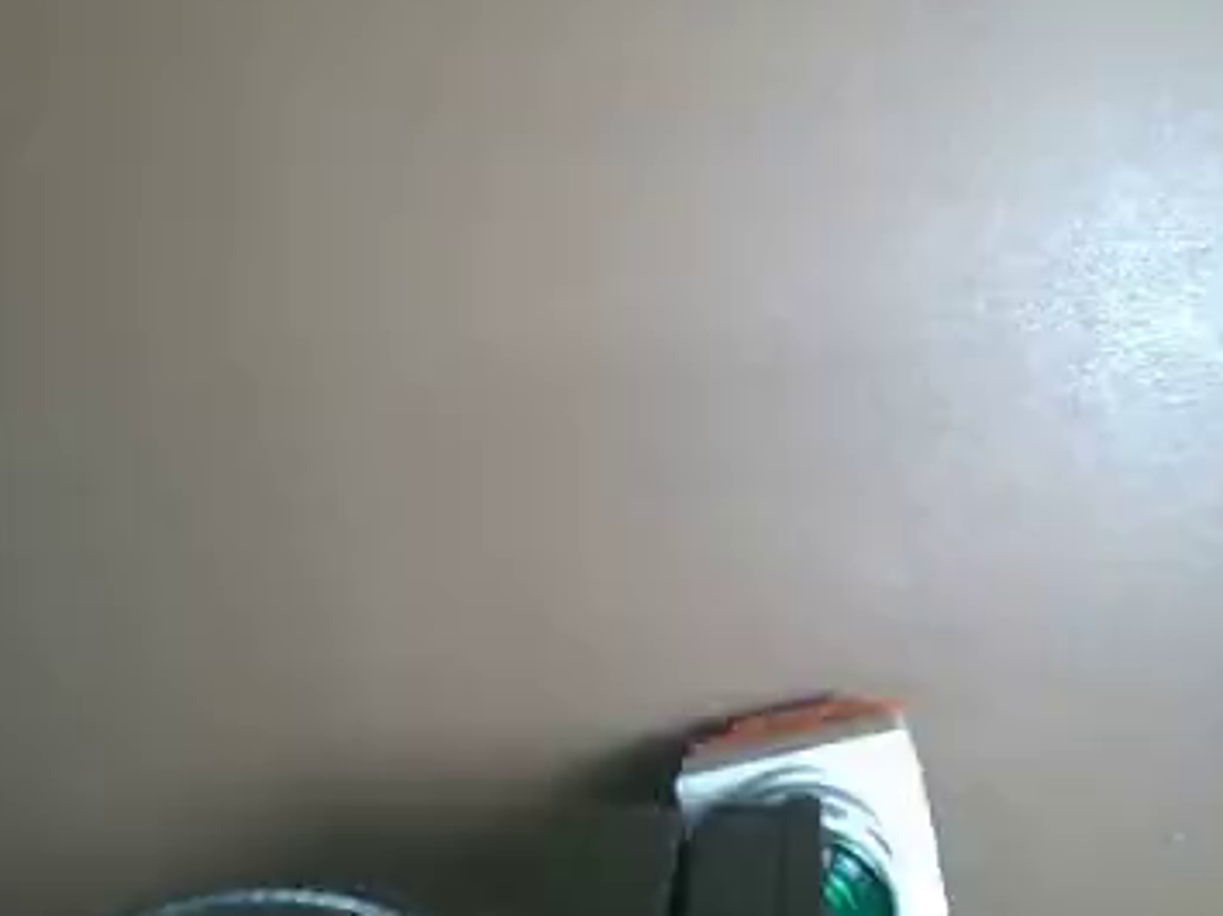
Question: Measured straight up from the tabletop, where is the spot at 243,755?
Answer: around 0.0 centimetres

